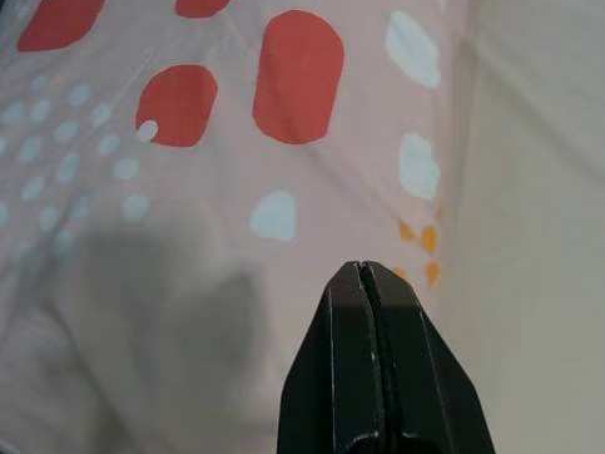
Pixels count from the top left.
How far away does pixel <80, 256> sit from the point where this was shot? About 23.6 cm.
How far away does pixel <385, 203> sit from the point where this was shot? About 26.4 cm.
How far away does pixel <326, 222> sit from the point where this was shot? About 24.8 cm.
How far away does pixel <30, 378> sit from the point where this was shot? About 23.7 cm.
